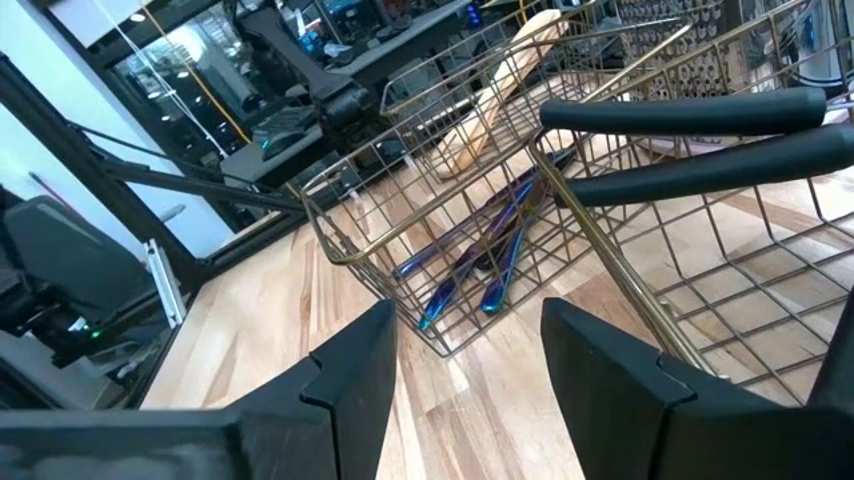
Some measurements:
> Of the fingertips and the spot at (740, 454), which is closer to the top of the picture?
the fingertips
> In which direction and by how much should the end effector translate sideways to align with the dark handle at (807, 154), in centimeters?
right 13.6 centimeters
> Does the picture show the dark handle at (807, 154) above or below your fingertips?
above
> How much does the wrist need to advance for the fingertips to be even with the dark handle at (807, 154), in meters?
around 0.074 meters
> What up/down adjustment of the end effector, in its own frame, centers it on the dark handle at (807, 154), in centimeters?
up 2.9 centimeters
